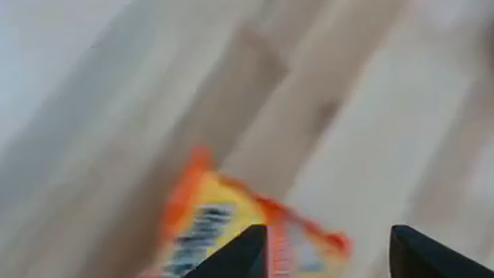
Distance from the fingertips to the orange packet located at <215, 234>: 11 centimeters.
